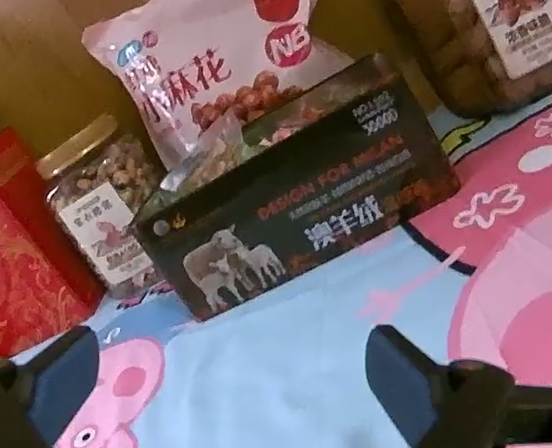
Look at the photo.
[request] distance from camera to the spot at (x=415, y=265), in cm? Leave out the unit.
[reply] 30.9
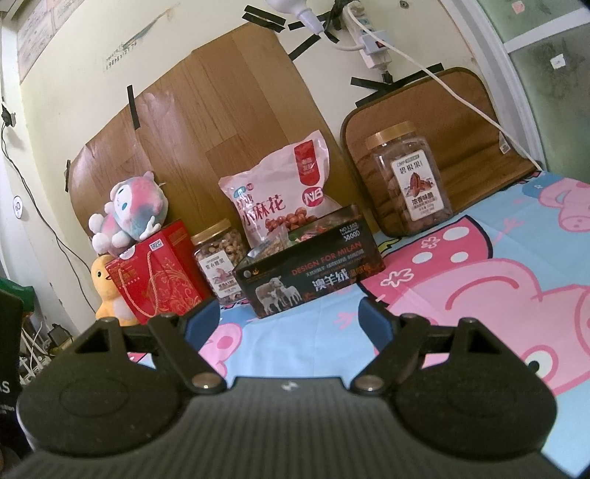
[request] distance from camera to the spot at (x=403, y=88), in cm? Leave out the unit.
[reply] 46.5
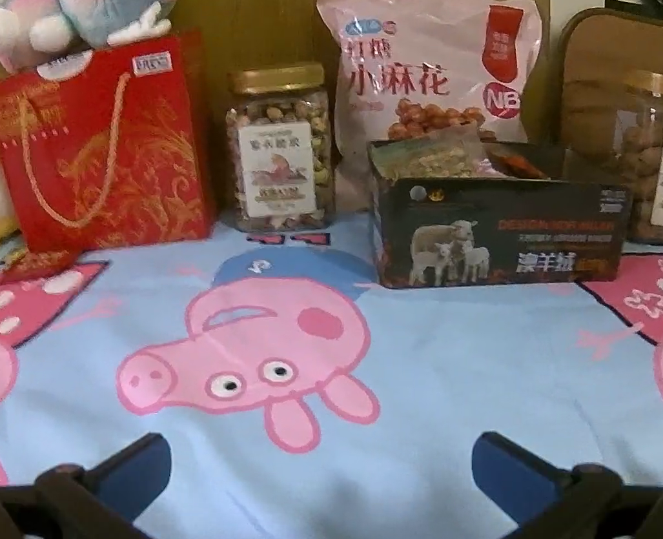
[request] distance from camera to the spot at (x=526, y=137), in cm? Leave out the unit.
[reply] 46.1
